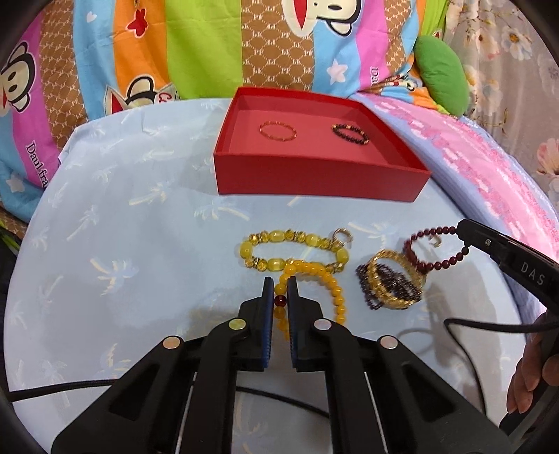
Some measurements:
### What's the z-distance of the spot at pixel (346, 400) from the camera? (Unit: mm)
The camera is 39 millimetres from the spot at pixel (346, 400).

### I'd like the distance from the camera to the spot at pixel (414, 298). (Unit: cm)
The spot at pixel (414, 298) sits about 14.4 centimetres away.

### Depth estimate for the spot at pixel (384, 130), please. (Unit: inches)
Roughly 11.5 inches from the viewpoint.

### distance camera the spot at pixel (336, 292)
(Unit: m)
Somewhere near 0.153 metres.

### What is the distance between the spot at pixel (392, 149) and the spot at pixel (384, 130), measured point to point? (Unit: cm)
About 4.1 centimetres apart.

